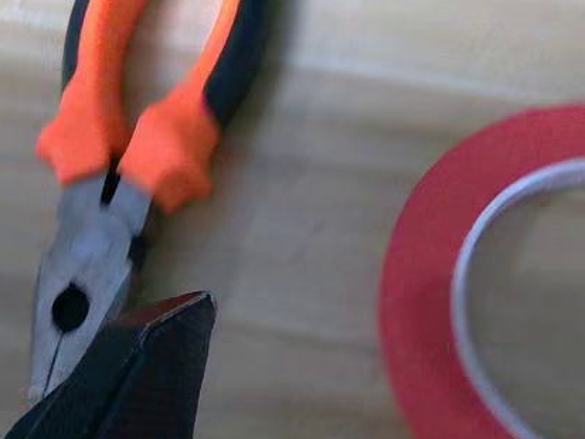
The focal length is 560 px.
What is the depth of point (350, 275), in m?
0.14
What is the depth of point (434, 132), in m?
0.16
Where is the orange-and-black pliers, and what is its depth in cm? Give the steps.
Location: (114, 169)
Edges: (40, 138), (209, 181)
Size in the image = sqrt((209 - 40)^2 + (181 - 138)^2) = 174 px
Real size ≈ 4.4 cm
Distance = focal length * real size / size in the image = 560 * 4.4 / 174 = 14.2 cm
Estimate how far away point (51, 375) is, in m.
0.13
